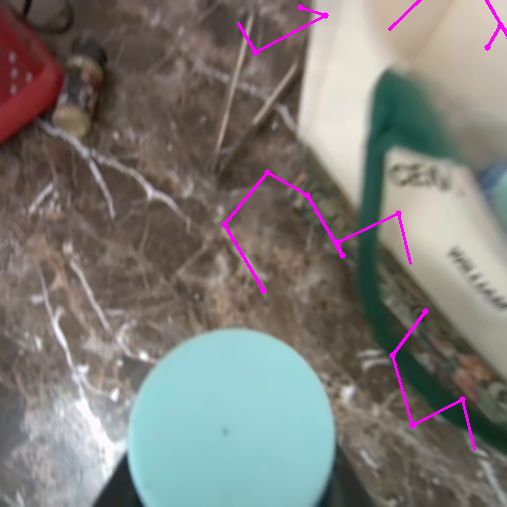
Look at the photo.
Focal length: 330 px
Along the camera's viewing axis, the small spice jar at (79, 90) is 14.9 inches out.
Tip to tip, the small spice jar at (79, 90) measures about 4.4 inches.
